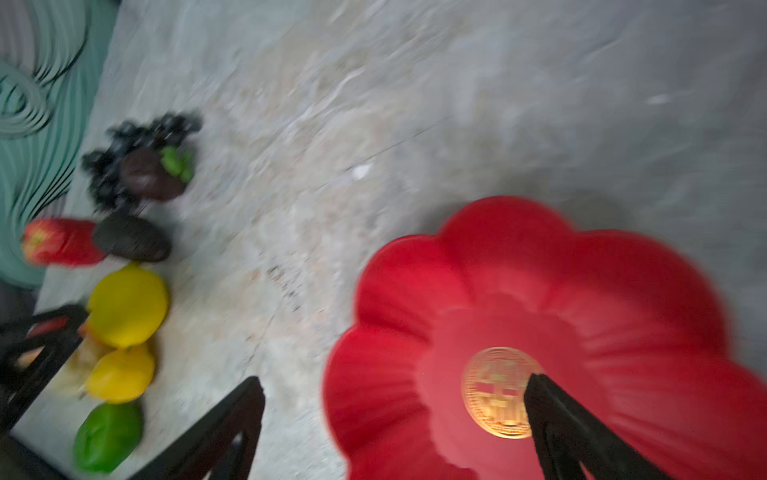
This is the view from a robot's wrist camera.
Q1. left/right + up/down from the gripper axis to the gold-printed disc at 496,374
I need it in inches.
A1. Right 3.2 in, then down 3.8 in.

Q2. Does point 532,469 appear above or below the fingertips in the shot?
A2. Below.

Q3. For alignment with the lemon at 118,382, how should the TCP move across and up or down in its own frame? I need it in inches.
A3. Left 11.7 in, then down 6.9 in.

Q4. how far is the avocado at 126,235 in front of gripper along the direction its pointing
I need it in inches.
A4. 8.9 in.

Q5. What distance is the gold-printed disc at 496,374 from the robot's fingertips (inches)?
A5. 5.8 in.

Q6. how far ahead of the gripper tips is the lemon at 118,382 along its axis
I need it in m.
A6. 0.135 m.

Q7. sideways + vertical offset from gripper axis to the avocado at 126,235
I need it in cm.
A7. Left 31.3 cm, then down 5.5 cm.

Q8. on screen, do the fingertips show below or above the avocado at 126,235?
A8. Below.

